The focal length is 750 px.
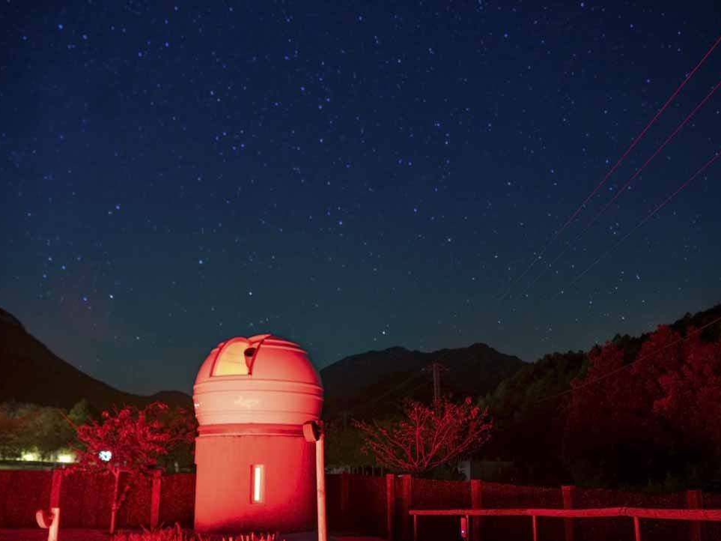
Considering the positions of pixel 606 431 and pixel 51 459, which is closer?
pixel 606 431

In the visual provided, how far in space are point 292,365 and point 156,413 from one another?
159 feet

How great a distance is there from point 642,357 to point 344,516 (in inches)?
896

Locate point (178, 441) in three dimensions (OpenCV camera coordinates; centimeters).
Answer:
(-1056, 994, 4345)

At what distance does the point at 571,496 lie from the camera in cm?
1283

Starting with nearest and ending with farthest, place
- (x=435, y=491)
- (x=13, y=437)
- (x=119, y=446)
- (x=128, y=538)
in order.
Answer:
(x=128, y=538), (x=435, y=491), (x=119, y=446), (x=13, y=437)

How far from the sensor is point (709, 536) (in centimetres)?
1128

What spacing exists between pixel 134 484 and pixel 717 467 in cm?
2116

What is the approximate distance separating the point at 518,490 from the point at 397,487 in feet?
13.4

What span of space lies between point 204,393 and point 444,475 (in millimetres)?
14617

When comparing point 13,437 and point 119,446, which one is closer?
point 119,446

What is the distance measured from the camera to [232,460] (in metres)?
16.9

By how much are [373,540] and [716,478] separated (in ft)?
48.1

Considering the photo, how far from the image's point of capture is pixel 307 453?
17.6 metres

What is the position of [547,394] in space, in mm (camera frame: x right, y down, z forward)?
(13183, 8738, 52300)

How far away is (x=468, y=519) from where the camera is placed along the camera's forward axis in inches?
580

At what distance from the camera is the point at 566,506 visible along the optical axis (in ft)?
41.7

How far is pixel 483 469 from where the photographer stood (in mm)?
41584

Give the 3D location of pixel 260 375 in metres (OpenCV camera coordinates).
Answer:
(-2.29, 2.41, 17.07)

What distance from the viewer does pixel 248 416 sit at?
668 inches

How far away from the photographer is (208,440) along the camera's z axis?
17.4m

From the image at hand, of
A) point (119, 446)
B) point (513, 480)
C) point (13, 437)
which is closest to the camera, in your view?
point (119, 446)
